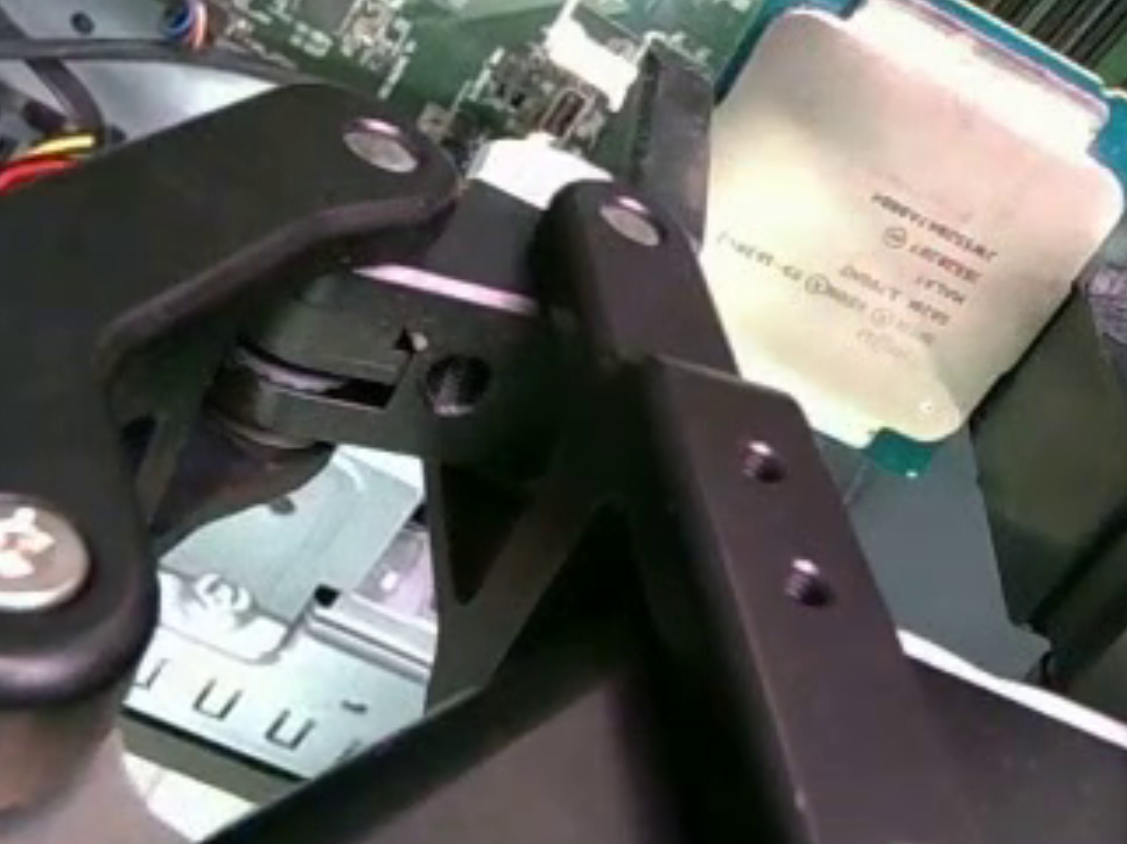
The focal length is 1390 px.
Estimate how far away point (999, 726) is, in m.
0.086
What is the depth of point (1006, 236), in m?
0.146
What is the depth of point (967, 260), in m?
0.148
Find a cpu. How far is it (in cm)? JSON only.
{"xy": [925, 211], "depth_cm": 14.6}
